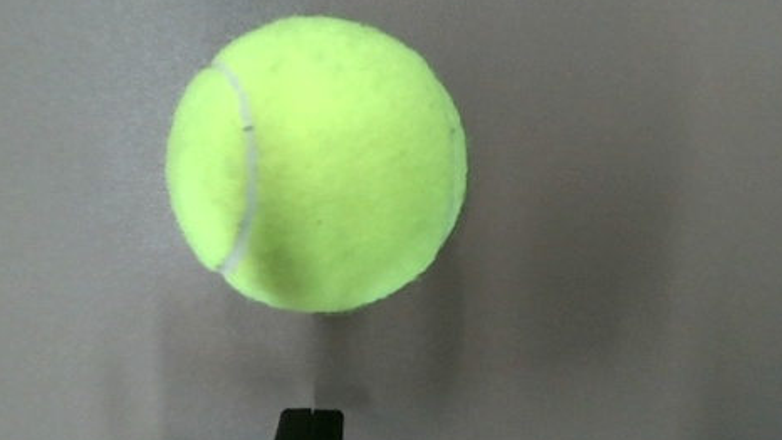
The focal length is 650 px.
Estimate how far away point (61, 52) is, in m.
0.161
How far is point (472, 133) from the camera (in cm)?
16.1
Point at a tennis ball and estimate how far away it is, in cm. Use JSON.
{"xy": [318, 138], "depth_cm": 13.0}
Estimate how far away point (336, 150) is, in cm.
13.0
